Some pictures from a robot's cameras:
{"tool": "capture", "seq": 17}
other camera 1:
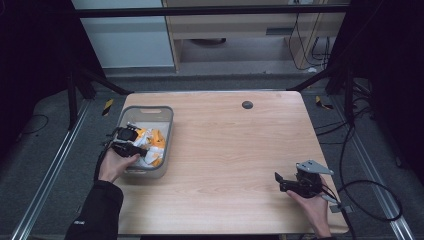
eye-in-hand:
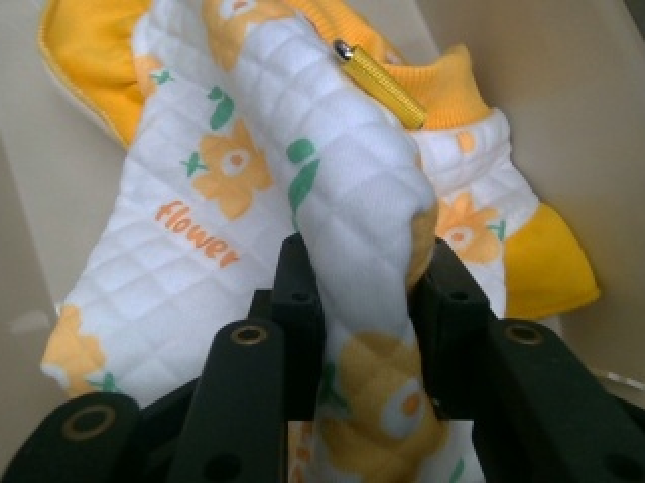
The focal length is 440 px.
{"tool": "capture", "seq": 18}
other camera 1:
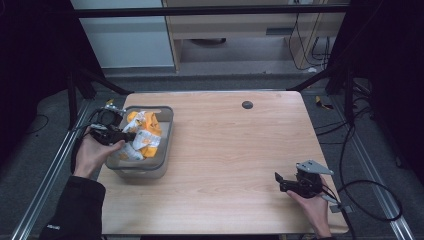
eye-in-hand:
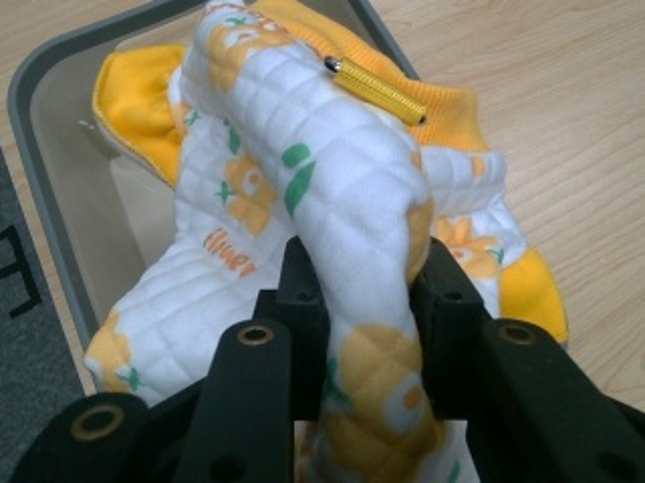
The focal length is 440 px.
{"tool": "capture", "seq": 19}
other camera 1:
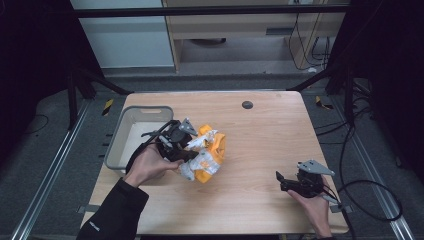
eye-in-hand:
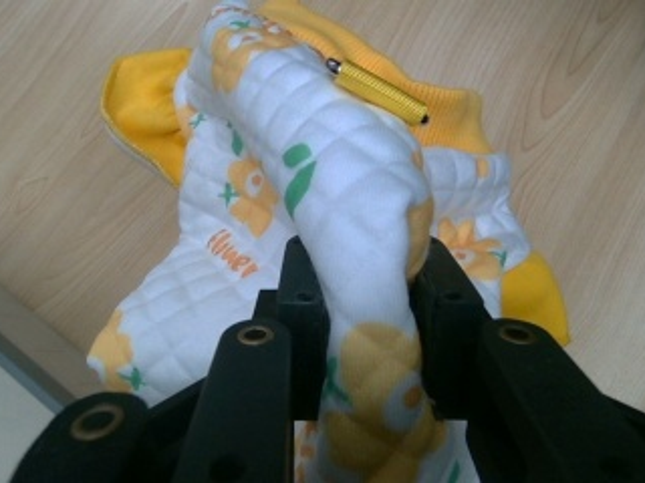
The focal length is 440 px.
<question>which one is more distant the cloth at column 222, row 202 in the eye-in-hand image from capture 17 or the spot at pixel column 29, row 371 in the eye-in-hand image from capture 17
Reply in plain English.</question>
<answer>The spot at pixel column 29, row 371 in the eye-in-hand image from capture 17, I'd say.</answer>
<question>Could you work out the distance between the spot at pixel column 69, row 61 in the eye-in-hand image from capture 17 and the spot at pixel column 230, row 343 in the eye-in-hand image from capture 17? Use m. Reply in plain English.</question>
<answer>Estimated: 0.133 meters.</answer>
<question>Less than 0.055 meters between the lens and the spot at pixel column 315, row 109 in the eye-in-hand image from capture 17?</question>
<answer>No</answer>
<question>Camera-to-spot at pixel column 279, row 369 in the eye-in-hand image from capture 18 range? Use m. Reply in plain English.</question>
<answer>0.063 meters from the camera.</answer>
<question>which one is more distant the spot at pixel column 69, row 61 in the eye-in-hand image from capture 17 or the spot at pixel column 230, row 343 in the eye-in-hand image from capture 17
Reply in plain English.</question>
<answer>It's the spot at pixel column 69, row 61 in the eye-in-hand image from capture 17.</answer>
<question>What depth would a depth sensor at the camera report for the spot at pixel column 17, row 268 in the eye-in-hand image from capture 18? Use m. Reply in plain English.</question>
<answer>Maybe 0.928 meters.</answer>
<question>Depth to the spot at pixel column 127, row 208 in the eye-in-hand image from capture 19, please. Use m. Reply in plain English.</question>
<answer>The spot at pixel column 127, row 208 in the eye-in-hand image from capture 19 sits about 0.298 meters away.</answer>
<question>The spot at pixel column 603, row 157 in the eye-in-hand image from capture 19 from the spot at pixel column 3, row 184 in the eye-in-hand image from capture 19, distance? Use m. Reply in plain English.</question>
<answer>They're about 0.413 meters apart.</answer>
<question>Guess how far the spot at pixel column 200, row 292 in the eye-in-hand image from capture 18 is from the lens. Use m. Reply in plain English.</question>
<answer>Looks like 0.114 meters.</answer>
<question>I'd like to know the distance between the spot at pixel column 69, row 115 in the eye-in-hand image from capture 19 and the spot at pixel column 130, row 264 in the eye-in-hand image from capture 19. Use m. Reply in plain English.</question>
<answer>My estimate is 0.127 meters.</answer>
